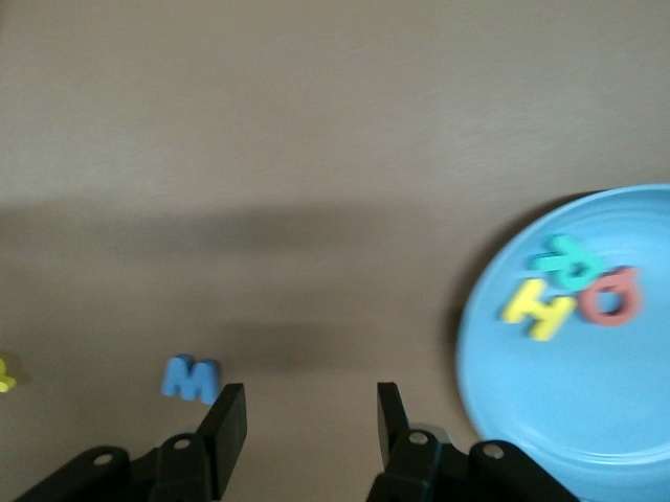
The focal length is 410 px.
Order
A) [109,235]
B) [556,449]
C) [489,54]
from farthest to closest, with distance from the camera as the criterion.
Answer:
1. [109,235]
2. [556,449]
3. [489,54]

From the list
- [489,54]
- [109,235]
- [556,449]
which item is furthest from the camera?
[109,235]

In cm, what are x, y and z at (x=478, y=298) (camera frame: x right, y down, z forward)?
(8.2, 2.7, 23.5)

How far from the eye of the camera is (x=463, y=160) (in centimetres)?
24.6

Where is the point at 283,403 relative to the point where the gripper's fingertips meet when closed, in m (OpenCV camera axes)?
(-0.028, 0.048, 0.124)

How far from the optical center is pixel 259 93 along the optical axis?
0.255m

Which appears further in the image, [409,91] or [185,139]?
[185,139]

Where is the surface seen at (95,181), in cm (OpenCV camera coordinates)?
(-16.8, -4.9, 27.9)

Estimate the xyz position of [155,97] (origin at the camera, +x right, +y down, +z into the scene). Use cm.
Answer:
(-11.9, -10.2, 26.4)

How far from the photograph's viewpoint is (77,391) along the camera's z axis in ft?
1.011

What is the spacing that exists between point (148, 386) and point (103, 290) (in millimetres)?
78

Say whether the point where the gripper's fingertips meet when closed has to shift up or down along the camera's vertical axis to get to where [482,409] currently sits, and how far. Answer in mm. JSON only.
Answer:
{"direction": "down", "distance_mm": 37}

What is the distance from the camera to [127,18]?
25.8 cm

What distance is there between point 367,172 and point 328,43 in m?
0.081

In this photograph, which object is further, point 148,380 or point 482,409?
point 148,380

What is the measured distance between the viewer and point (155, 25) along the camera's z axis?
0.257m

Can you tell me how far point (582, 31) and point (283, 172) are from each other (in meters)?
0.192

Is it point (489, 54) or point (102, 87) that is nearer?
point (489, 54)

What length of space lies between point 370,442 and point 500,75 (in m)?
0.254

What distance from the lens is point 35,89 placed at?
0.898 ft

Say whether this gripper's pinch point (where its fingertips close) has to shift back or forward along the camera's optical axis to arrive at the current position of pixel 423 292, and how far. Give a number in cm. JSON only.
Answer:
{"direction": "forward", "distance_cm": 9.8}

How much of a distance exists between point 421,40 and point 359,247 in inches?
5.12

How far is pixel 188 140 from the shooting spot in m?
0.266

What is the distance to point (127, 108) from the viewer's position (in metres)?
0.268

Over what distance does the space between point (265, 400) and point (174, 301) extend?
0.313 ft

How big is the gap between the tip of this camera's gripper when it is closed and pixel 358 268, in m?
0.116

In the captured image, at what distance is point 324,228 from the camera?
264mm
